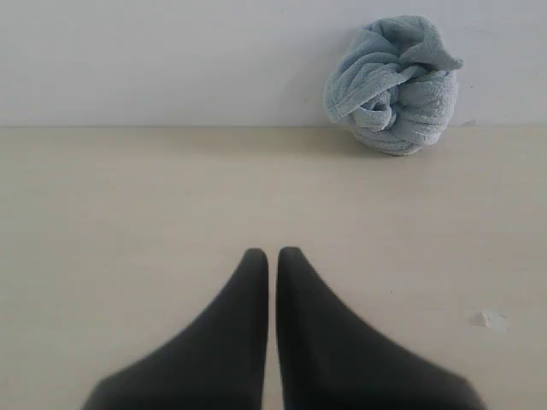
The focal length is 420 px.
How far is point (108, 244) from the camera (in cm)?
43.4
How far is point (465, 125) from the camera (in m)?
0.710
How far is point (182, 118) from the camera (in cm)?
68.8
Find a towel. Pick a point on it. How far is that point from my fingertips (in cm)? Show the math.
Where the fingertips would meet: at (277, 297), depth ≈ 12.0 cm
Towel: at (391, 89), depth ≈ 54.4 cm
Ahead = object depth - fingertip depth = 54.4 - 12.0 = 42.4 cm
Right of the fingertips ≈ 15.3 cm
Down from the fingertips ≈ -15.6 cm
Distance = sqrt(ahead^2 + right^2 + down^2) = sqrt(42.4^2 + 15.3^2 + (-15.6)^2) = 47.7 cm
